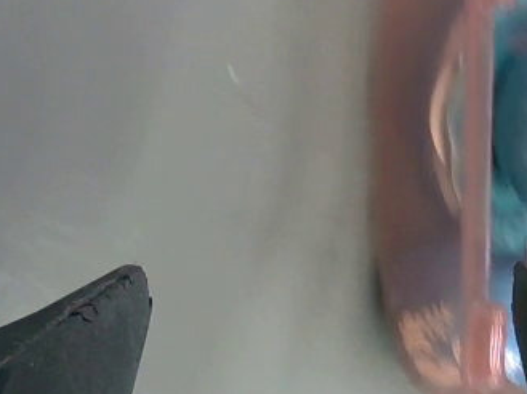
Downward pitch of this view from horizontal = 51 degrees
